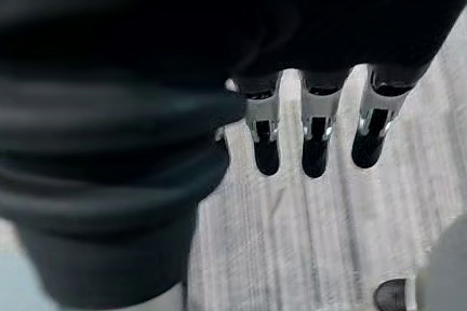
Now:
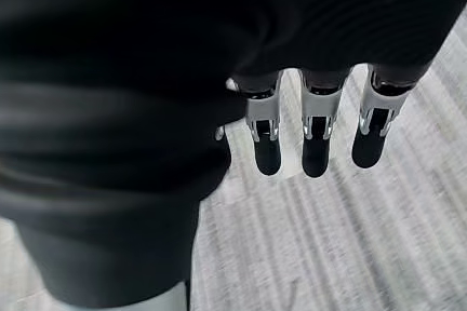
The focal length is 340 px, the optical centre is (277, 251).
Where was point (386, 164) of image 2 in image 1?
hidden
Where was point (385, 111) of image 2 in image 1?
on the gripper
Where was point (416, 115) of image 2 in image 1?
hidden
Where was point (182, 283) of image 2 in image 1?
on the gripper
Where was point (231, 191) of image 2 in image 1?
hidden
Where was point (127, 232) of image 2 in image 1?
on the gripper
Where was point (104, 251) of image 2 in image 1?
on the gripper
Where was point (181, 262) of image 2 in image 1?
on the gripper
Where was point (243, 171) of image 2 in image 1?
hidden
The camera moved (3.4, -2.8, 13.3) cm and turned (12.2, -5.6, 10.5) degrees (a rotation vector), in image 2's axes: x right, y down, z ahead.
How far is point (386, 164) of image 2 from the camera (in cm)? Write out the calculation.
Same point in image 1: hidden, so can't triangulate
Depth ≈ 47.7 cm
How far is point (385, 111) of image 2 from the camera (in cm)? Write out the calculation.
Same point in image 1: it moves with the camera, so can't triangulate
Depth ≈ 14.0 cm
